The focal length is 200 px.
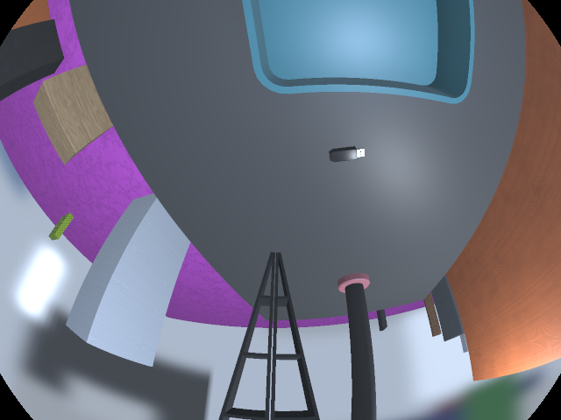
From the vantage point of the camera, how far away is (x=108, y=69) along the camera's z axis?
0.163m

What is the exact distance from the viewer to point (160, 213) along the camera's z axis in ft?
4.458

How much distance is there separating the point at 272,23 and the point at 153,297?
60.19 inches

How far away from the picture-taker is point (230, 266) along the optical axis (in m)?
0.480

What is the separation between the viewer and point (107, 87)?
7.19 inches

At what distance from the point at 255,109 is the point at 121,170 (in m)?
1.633

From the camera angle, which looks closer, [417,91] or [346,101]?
[417,91]

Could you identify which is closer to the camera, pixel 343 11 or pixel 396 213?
pixel 343 11

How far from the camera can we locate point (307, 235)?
15.07 inches

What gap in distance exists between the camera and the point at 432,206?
12.42 inches

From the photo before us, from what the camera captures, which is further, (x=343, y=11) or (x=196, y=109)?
(x=196, y=109)

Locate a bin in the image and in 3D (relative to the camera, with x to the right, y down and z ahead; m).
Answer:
(364,46), at (0.093, -0.181, 0.159)

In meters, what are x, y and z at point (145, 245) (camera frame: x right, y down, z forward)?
(-0.922, 0.243, 1.158)

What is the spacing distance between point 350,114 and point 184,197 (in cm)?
29.4

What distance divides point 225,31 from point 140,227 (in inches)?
53.45

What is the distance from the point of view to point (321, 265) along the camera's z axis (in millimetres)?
457

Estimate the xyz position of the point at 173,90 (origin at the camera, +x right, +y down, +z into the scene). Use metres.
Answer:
(-0.138, -0.154, 0.203)

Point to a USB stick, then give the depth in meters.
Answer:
(345, 153), 0.250 meters

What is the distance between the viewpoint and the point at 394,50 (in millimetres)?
154
